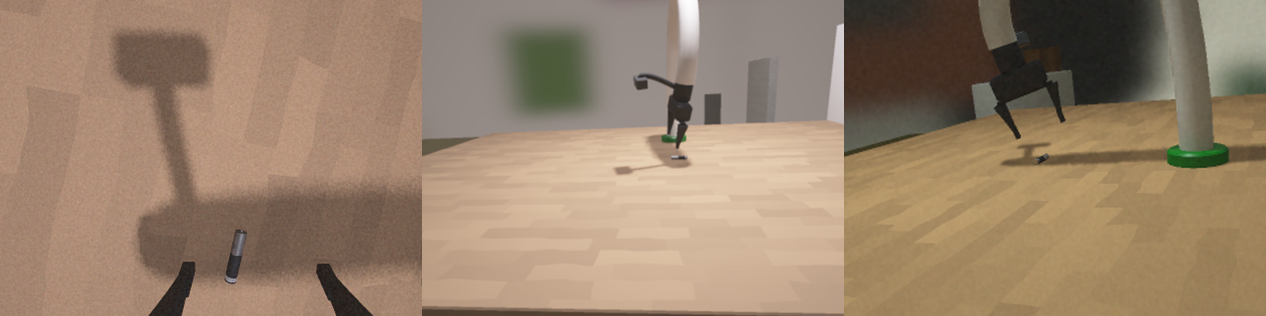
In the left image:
[request] Tool tip moves 1 in along its heading. Still short of the battery afterwards? Return a boolean.
[reply] true
[request] aligned with the battery within 0.42 in? Return a boolean.
[reply] false
